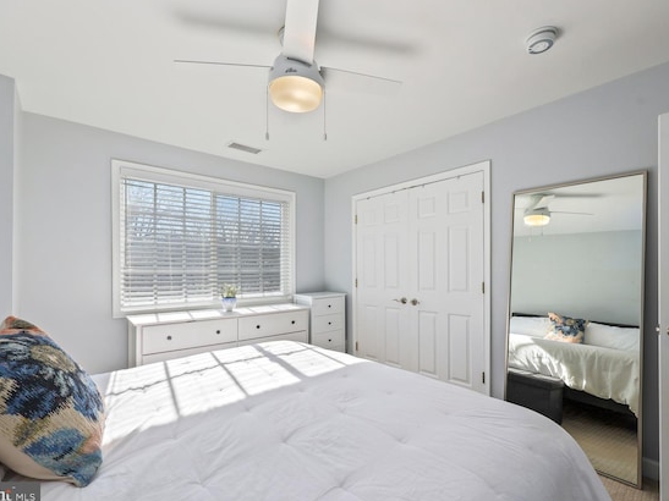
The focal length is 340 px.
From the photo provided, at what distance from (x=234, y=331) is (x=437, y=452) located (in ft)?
8.47

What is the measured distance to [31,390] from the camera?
98 centimetres

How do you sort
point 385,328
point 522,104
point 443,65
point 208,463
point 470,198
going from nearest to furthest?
point 208,463
point 443,65
point 522,104
point 470,198
point 385,328

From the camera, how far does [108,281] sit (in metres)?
3.04

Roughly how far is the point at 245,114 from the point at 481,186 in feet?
6.71

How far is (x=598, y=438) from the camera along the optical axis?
6.98ft

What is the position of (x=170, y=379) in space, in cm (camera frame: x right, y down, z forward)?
(-83, 66, 176)

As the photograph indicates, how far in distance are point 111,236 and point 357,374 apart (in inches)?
101

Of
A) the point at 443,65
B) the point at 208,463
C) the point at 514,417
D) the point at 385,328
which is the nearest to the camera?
the point at 208,463

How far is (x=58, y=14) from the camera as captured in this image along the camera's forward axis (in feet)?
5.49

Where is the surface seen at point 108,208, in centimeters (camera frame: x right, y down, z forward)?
(-199, -37, 306)

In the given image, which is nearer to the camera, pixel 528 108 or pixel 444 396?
pixel 444 396

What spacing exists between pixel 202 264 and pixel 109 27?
7.54 feet

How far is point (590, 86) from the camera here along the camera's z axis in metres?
2.21

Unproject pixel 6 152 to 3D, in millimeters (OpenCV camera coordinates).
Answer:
(-2031, -613, 2180)

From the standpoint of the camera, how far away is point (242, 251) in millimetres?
3954

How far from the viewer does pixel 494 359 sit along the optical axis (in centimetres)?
274

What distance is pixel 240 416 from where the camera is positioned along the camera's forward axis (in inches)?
53.1

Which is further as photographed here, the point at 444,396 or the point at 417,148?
the point at 417,148

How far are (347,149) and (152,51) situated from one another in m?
1.92

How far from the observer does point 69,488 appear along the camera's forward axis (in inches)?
36.7

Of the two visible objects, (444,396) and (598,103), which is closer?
(444,396)

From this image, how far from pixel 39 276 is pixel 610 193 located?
166 inches
